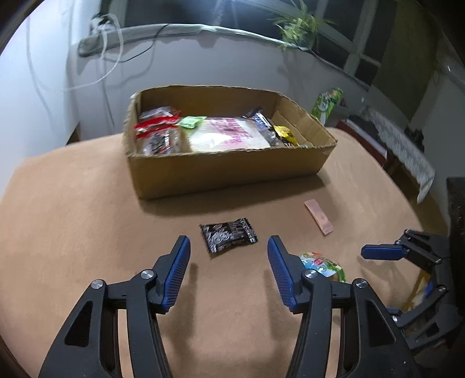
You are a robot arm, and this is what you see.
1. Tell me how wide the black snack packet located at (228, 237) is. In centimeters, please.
about 2.4cm
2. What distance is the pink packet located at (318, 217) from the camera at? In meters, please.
about 0.197m
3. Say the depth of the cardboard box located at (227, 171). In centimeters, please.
about 17.0cm
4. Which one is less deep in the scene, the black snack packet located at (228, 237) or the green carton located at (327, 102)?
the black snack packet
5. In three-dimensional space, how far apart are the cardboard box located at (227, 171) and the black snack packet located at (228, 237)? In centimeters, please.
about 6.1cm
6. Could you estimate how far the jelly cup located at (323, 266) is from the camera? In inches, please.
about 5.3in
